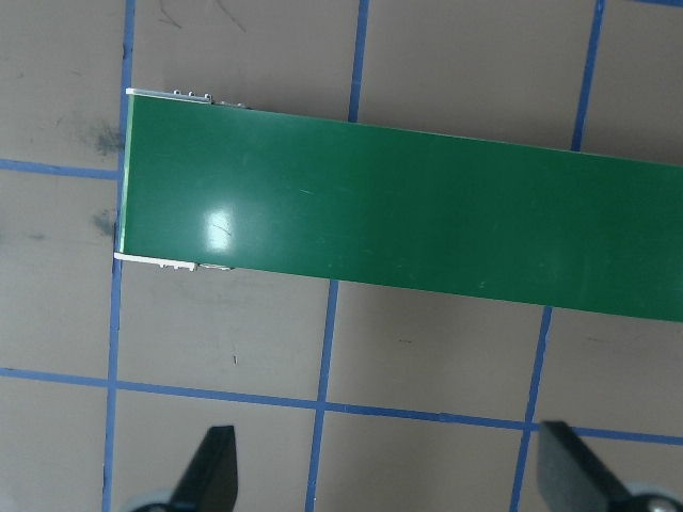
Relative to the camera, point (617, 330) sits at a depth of 21.9 inches.
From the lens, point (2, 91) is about 20.6 inches away.
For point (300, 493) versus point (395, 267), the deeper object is point (300, 493).
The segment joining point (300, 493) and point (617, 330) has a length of 16.2 inches.
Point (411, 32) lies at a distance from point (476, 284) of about 10.6 inches.
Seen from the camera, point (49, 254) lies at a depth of 21.5 inches.
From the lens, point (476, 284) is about 18.8 inches away.
